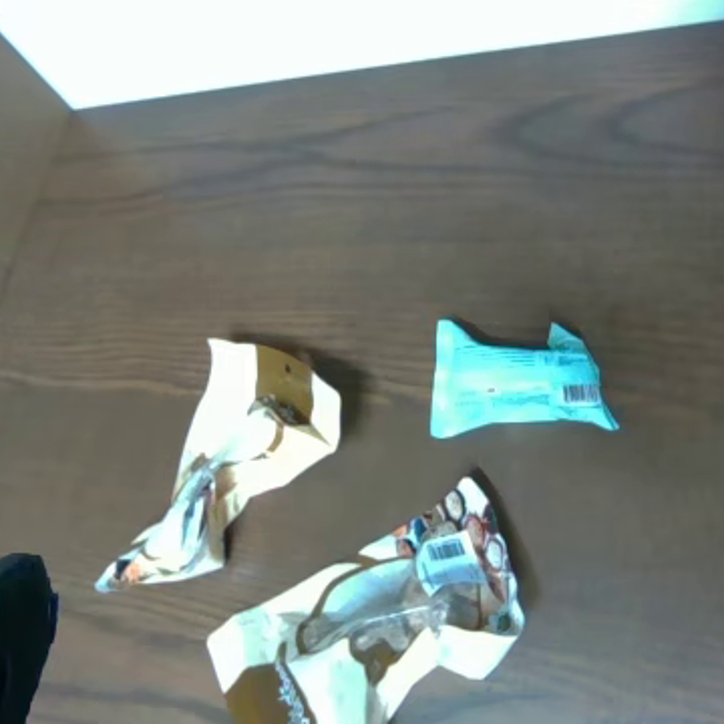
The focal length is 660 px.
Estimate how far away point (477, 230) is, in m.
0.541
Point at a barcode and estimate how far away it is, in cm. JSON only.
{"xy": [578, 395], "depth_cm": 42.7}
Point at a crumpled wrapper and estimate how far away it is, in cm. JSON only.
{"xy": [367, 618], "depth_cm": 43.6}
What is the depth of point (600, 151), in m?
0.532
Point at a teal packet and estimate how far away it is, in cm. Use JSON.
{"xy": [503, 377], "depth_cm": 43.9}
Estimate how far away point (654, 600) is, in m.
0.399
